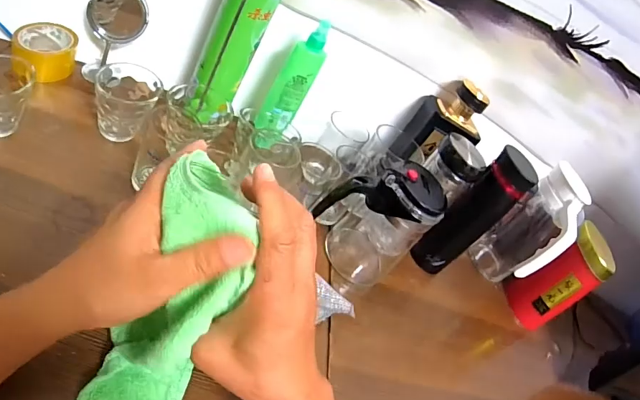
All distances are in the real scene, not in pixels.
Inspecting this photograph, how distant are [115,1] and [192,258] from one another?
22.92 inches

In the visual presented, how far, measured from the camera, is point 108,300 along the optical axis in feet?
0.793

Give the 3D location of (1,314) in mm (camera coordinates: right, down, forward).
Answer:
(-196, 72, 217)

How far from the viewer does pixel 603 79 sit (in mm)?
586

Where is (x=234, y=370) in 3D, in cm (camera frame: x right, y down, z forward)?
(-5.5, 11.6, 28.0)

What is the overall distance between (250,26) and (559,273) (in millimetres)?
585

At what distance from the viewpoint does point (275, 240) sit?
0.878 feet

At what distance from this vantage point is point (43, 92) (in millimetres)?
499

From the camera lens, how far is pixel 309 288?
0.955ft

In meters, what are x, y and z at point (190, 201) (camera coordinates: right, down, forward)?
(-0.081, 0.001, 0.271)

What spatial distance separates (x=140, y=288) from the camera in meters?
0.251

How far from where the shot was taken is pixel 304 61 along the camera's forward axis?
20.88 inches

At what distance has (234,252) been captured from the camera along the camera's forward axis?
10.43 inches

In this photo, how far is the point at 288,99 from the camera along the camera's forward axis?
1.869ft
